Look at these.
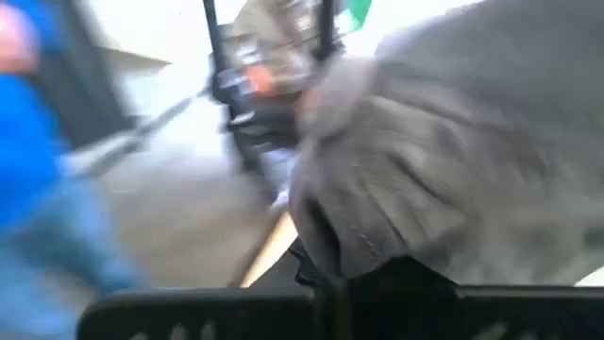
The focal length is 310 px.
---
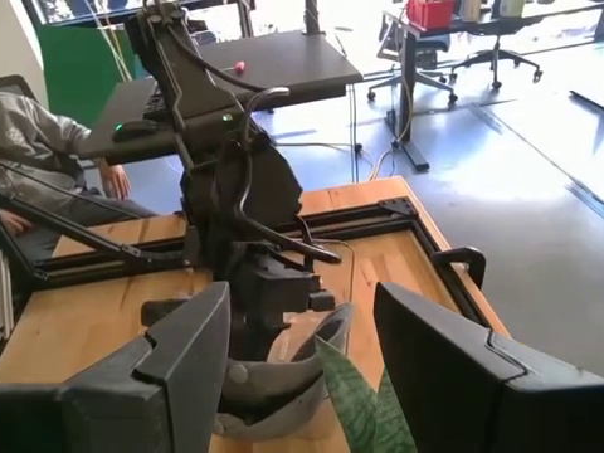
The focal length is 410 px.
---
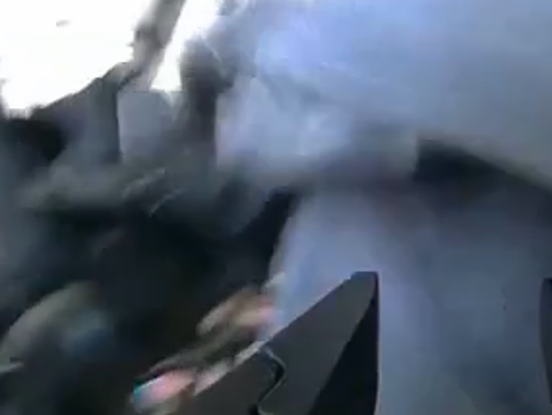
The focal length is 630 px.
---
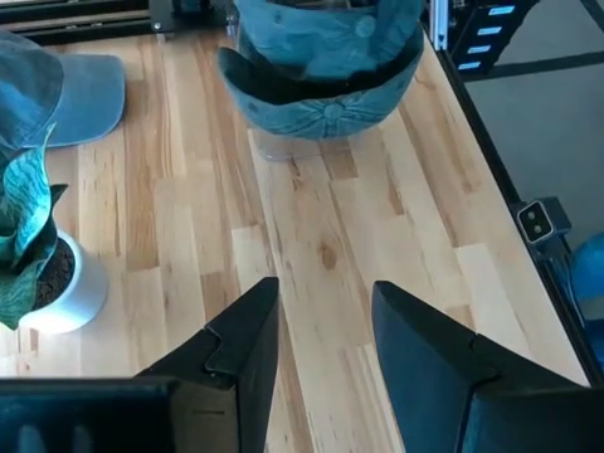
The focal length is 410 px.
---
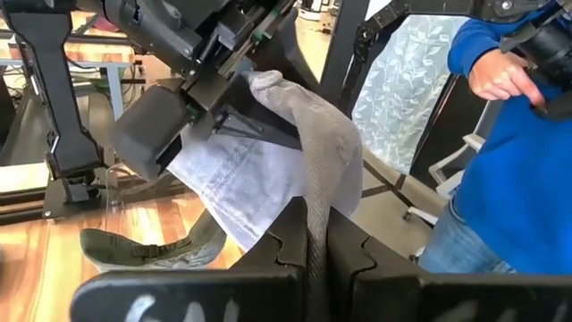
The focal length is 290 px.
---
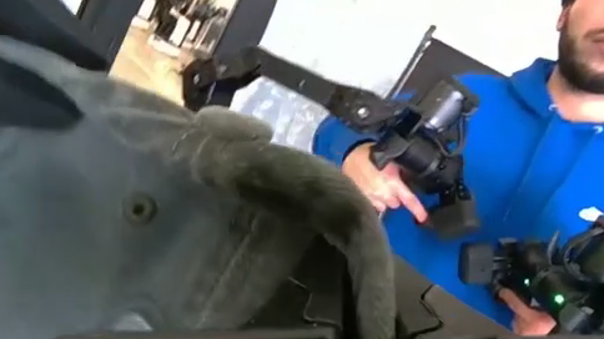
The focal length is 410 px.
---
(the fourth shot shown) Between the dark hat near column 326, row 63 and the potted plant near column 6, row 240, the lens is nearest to the potted plant.
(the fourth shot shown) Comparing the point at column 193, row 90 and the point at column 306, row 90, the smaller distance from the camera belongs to the point at column 306, row 90.
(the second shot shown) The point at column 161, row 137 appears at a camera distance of 118 cm.
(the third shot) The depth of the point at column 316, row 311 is 9 cm.
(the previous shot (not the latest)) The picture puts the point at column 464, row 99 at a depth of 191 cm.
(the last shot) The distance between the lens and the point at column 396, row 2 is 206 cm.
